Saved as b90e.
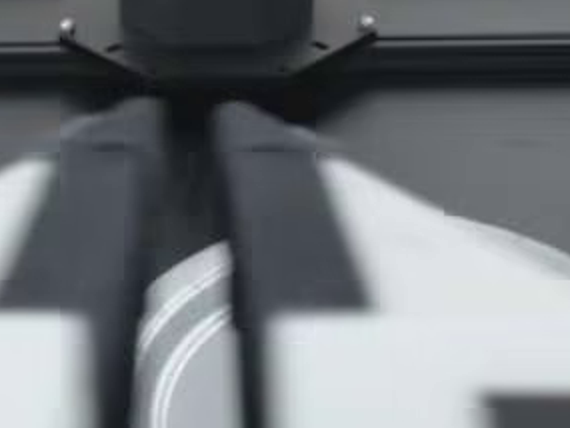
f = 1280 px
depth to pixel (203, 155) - 725 mm
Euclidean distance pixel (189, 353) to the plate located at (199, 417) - 39 mm
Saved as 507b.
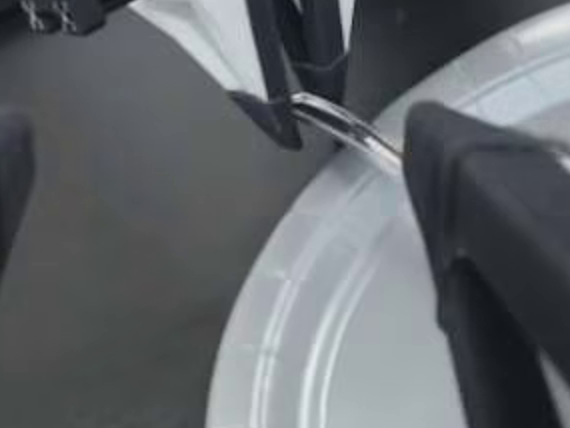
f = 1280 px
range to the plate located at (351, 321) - 411 mm
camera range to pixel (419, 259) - 415 mm
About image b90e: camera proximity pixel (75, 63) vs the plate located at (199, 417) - the plate located at (199, 417)
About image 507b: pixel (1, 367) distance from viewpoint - 478 mm
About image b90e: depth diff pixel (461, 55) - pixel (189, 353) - 241 mm
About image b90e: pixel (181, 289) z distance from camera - 602 mm
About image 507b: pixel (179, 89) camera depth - 543 mm
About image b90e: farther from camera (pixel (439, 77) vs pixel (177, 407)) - pixel (439, 77)
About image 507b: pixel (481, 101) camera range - 440 mm
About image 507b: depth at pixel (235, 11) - 384 mm
